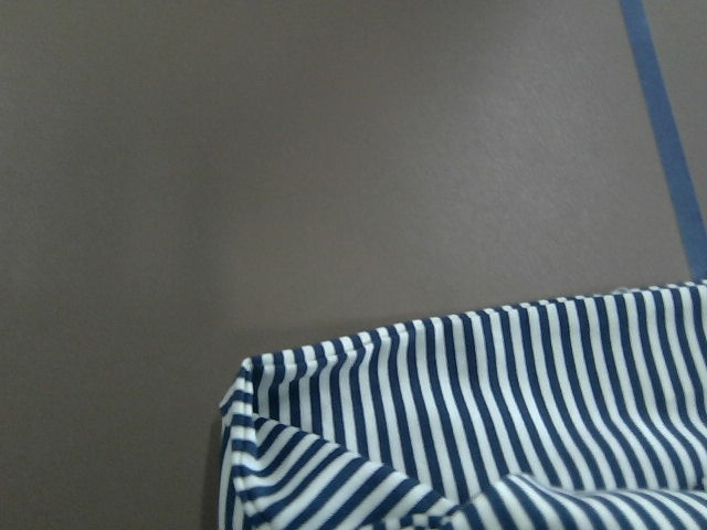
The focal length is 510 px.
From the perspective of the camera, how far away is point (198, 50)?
20.9 cm

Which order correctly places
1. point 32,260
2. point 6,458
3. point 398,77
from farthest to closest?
1. point 398,77
2. point 32,260
3. point 6,458

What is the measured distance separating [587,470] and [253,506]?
0.316 feet

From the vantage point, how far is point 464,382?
0.161m

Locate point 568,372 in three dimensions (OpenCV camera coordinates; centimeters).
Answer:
(6.8, 3.3, 16.2)

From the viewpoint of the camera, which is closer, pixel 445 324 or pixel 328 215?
pixel 445 324

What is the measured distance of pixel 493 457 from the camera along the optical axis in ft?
0.499

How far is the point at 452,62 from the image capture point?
0.208 metres

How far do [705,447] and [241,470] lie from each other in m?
0.137

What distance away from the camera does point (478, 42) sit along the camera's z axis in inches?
8.36

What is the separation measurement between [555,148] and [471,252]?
0.056 m

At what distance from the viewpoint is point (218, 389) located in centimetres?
16.3

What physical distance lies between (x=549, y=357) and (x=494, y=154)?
7.8 cm

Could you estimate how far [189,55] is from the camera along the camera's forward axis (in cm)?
20.7

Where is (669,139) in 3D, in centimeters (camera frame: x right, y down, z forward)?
(12.2, -5.0, 19.8)

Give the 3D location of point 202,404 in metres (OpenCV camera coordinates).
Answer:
(-0.048, 0.043, 0.162)

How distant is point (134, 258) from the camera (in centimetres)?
17.8

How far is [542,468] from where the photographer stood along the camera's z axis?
0.496 ft

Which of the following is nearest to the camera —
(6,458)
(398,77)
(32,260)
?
(6,458)

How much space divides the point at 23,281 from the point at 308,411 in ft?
0.354

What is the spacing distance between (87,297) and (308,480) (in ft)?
0.320

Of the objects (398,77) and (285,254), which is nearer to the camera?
(285,254)
